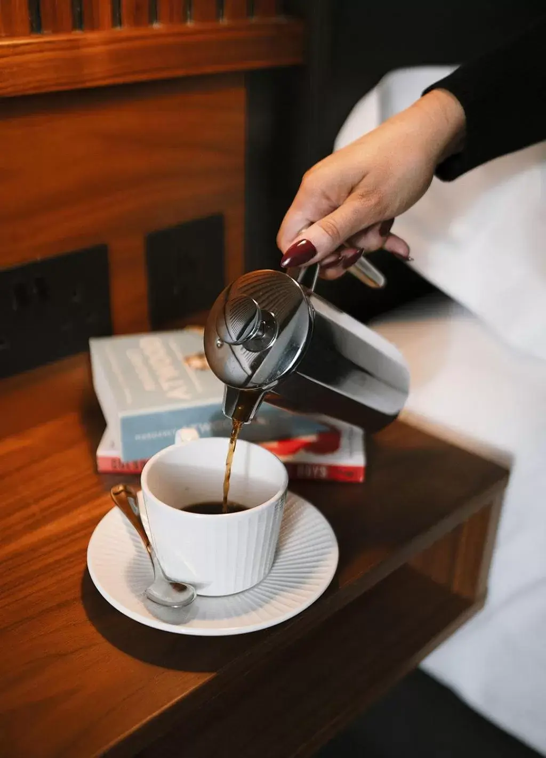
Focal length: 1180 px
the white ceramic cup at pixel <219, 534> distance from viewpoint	67.2 centimeters.
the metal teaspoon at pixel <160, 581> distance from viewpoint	69.5 centimeters.
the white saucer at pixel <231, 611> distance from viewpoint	69.0 centimeters.
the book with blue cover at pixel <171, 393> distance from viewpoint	83.2 centimeters.
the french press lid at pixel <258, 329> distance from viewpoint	67.7 centimeters.
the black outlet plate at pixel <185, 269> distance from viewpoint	99.9 centimeters.
